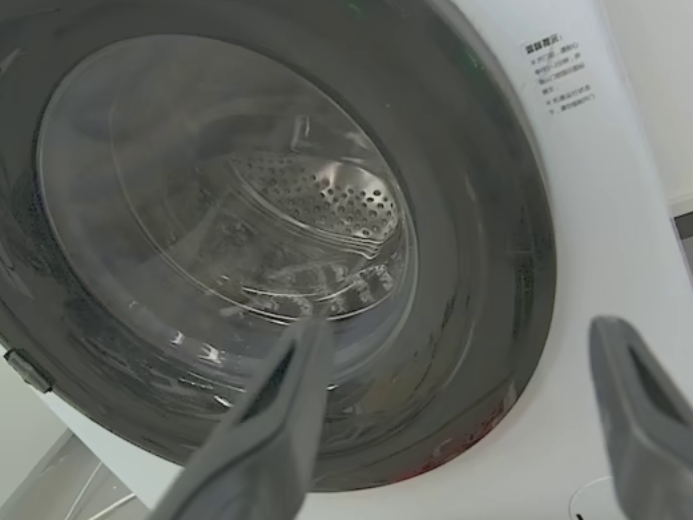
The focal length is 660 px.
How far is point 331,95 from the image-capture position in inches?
16.49

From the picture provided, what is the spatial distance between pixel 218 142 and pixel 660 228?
1.077 ft

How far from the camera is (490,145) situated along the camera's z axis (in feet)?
1.229

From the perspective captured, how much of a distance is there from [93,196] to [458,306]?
0.317 metres

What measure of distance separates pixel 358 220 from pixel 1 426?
117.7 cm

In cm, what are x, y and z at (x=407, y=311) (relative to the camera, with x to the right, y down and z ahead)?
(4.7, 3.9, 50.4)

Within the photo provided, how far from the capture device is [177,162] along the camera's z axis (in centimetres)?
54.5

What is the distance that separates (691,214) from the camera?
38.93 inches

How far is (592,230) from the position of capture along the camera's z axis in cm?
43.5

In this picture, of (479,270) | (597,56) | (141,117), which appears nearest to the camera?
(597,56)

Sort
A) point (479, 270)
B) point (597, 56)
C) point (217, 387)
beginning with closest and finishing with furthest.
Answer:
point (597, 56) → point (479, 270) → point (217, 387)

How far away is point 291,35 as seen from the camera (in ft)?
1.307

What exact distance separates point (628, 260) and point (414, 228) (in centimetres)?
15.2

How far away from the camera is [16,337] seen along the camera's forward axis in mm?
597

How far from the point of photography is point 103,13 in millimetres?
433

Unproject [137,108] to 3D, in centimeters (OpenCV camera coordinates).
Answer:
(-14.9, -10.9, 50.9)

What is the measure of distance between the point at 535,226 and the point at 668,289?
0.433 feet

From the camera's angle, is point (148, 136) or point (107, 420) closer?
point (148, 136)

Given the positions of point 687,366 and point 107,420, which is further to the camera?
point 107,420

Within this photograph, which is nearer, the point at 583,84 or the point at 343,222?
the point at 583,84

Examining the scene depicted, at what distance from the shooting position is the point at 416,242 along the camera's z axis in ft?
1.509

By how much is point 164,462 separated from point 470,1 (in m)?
0.533

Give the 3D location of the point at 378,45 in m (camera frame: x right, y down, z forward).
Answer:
(0.018, -0.119, 0.374)
